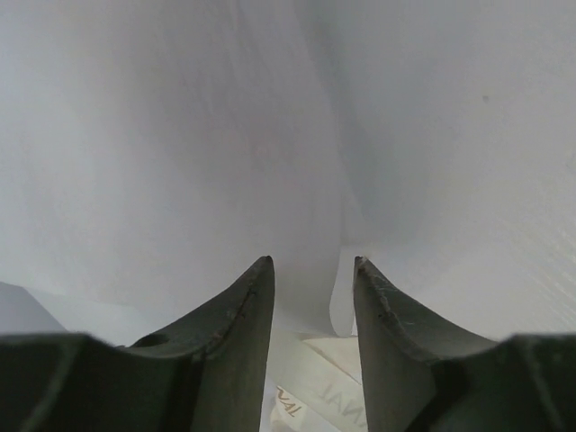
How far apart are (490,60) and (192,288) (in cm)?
21.7

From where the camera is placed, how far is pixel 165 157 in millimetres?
207

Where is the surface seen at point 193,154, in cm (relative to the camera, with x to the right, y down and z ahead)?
(-4.6, -3.0, 19.3)

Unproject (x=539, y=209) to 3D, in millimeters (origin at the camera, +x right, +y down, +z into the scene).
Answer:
(78, -2, 113)

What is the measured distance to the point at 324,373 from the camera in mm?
220

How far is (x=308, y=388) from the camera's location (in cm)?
23.8

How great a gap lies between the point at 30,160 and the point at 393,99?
29.1 centimetres

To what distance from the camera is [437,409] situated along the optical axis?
0.174 feet

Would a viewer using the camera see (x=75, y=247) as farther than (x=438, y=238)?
Yes

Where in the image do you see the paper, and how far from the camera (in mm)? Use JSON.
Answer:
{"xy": [140, 162], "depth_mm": 222}

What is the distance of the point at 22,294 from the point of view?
556 millimetres

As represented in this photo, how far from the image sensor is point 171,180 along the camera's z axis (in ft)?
0.700

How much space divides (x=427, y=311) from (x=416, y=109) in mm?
65

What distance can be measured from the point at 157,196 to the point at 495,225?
0.586 ft

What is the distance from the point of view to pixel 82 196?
284 millimetres

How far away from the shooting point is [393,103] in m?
0.124

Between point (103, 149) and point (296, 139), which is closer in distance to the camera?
point (296, 139)

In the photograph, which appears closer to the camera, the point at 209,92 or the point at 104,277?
the point at 209,92
